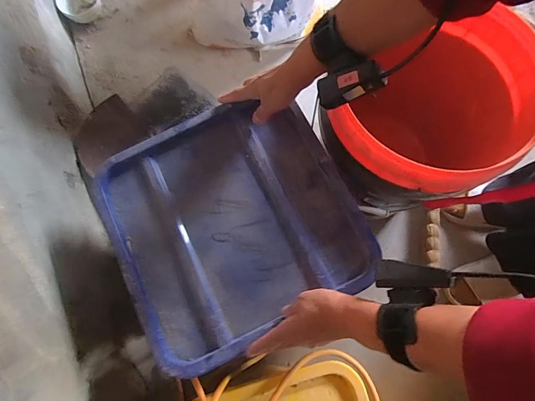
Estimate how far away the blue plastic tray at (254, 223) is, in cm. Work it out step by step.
Edge pixels: (126, 283), (337, 171)
Physical size ≈ 34.5 cm
Apparent size = √((337 - 126)² + (283 - 171)²) = 239 px
Focal length ≈ 320 px
Distance from the camera = focal length · physical size / apparent size = 320 · 34.5 / 239 = 46.2 cm
